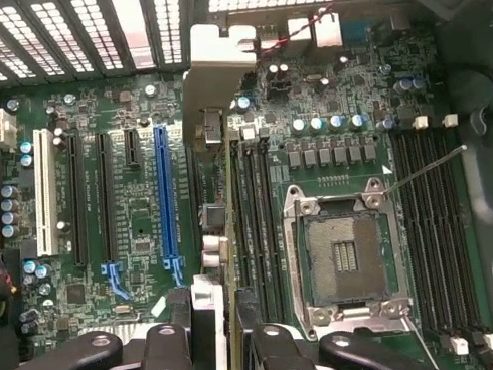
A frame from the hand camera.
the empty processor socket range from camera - 10.4 in.
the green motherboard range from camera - 10.6 in.
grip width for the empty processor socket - 1.9 in.
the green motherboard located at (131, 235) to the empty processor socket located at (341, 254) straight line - 5.6 in.
